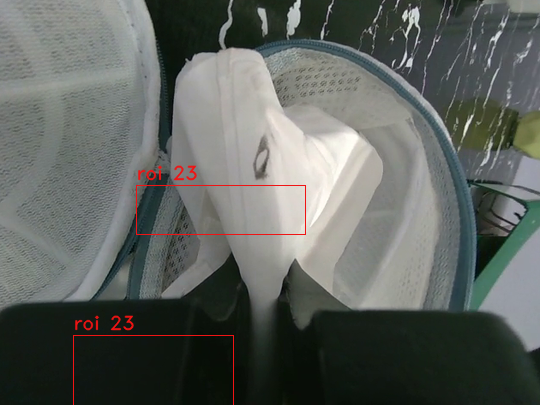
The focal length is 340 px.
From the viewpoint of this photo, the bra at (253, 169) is 9.5 cm away.
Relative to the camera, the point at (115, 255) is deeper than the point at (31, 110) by 3.1 cm.
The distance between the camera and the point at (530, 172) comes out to 70.0 cm.
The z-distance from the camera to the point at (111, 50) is 11.2 cm.
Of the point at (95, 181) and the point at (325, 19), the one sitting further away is the point at (325, 19).
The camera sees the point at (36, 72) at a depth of 10.0 cm.
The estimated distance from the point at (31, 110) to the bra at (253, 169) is 7.1 cm.
